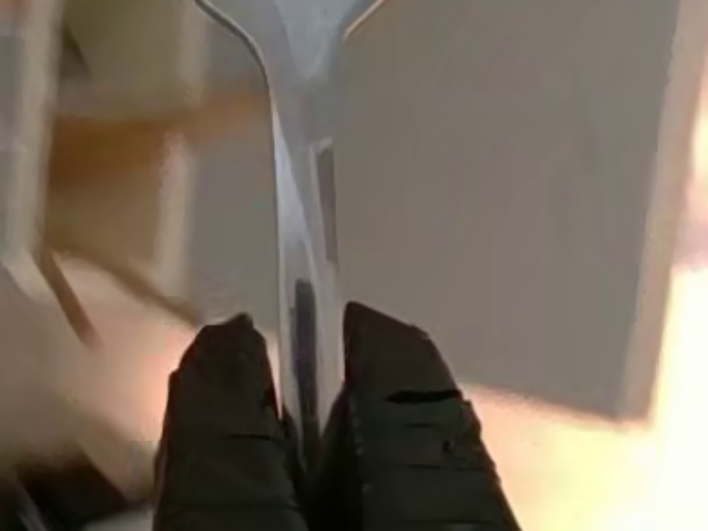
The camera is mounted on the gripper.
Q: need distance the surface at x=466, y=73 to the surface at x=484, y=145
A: 2.8cm
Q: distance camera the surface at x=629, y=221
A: 39.7cm
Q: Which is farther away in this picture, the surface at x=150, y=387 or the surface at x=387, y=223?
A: the surface at x=150, y=387
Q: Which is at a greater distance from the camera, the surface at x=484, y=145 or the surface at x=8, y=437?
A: the surface at x=8, y=437
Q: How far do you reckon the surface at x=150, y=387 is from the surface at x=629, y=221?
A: 76.1cm
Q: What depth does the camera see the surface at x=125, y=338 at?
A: 106.9cm
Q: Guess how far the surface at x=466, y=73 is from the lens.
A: 44.9cm
